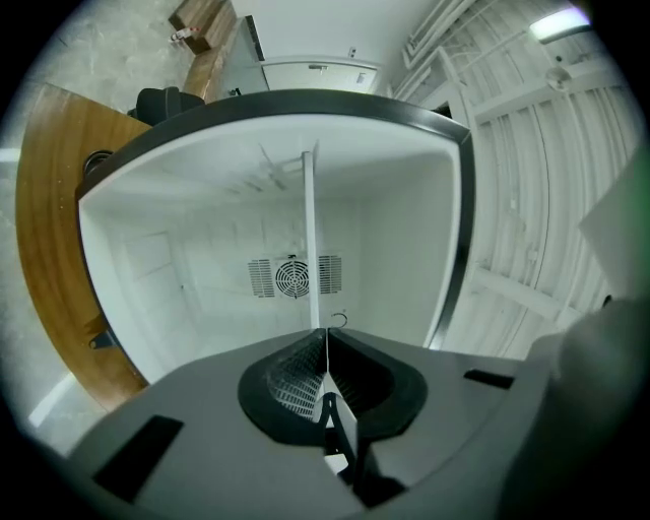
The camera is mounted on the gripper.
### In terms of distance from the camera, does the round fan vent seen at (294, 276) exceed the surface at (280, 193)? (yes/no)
yes

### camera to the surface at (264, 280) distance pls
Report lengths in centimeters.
29.8 centimeters

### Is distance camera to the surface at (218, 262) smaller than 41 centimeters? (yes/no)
yes

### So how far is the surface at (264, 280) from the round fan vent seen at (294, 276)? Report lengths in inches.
2.4 inches

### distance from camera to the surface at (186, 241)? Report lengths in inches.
10.1 inches

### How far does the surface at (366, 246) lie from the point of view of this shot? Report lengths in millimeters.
286 millimeters

